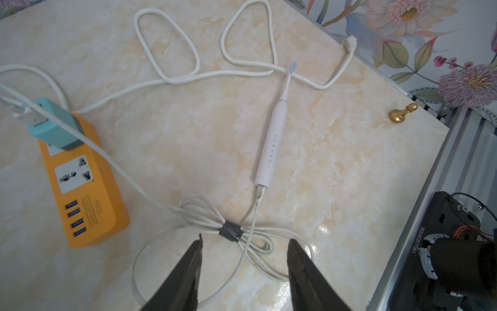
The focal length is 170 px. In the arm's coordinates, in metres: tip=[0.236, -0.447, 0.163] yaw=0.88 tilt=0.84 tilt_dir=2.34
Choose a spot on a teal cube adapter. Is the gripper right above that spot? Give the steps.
Teal cube adapter: pixel (45, 131)
Where the gripper would land: (232, 234)
Offset right in the picture ≈ -0.198 m
Offset up in the picture ≈ 0.096 m
Picture right, in the arm's axes = (cos(yaw), sin(yaw)) = (cos(0.88), sin(0.88)) = (0.637, 0.771)
Picture up, in the arm's axes = (-sin(yaw), cos(yaw)) = (-0.771, 0.637)
Move = offset right * picture right + offset up * picture up = -0.198 * (0.637, 0.771) + 0.096 * (-0.771, 0.637) = (-0.200, -0.092) m
New position = tip + move = (0.236, -0.447) + (-0.200, -0.092) = (0.036, -0.539) m
Distance to move = sqrt((-0.200)^2 + (-0.092)^2) = 0.220 m
Lined up (within 0.02 m)? 0.220 >= 0.02, so no
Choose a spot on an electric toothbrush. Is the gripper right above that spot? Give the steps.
Electric toothbrush: pixel (264, 175)
Where the gripper would land: (232, 234)
Offset right in the picture ≈ 0.042 m
Offset up in the picture ≈ 0.071 m
Picture right, in the arm's axes = (cos(yaw), sin(yaw)) = (cos(0.88), sin(0.88)) = (0.637, 0.771)
Picture up, in the arm's axes = (-sin(yaw), cos(yaw)) = (-0.771, 0.637)
Move = offset right * picture right + offset up * picture up = 0.042 * (0.637, 0.771) + 0.071 * (-0.771, 0.637) = (-0.028, 0.078) m
New position = tip + move = (0.236, -0.447) + (-0.028, 0.078) = (0.208, -0.369) m
Distance to move = sqrt((-0.028)^2 + 0.078^2) = 0.083 m
Lined up (within 0.02 m)? 0.083 >= 0.02, so no
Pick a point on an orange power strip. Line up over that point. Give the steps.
Orange power strip: pixel (88, 199)
Where the gripper would land: (232, 234)
Offset right in the picture ≈ -0.168 m
Offset up in the picture ≈ 0.037 m
Picture right, in the arm's axes = (cos(yaw), sin(yaw)) = (cos(0.88), sin(0.88)) = (0.637, 0.771)
Picture up, in the arm's axes = (-sin(yaw), cos(yaw)) = (-0.771, 0.637)
Move = offset right * picture right + offset up * picture up = -0.168 * (0.637, 0.771) + 0.037 * (-0.771, 0.637) = (-0.136, -0.106) m
New position = tip + move = (0.236, -0.447) + (-0.136, -0.106) = (0.100, -0.553) m
Distance to move = sqrt((-0.136)^2 + (-0.106)^2) = 0.172 m
Already lined up (within 0.02 m)? 0.172 >= 0.02, so no
